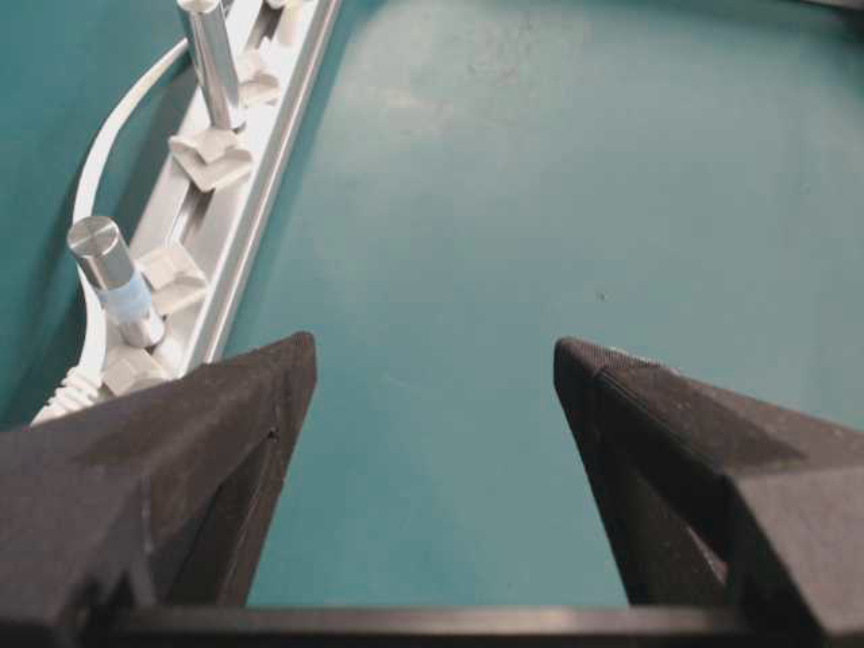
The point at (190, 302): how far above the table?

33 mm.

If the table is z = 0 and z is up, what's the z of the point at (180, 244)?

35 mm.

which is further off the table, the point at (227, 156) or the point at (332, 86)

The point at (227, 156).

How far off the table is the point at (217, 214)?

32 mm.

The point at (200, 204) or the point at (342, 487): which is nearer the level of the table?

The point at (342, 487).

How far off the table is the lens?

257 mm.

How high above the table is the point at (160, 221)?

33 mm.

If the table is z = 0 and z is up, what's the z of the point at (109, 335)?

38 mm.

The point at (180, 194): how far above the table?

33 mm.

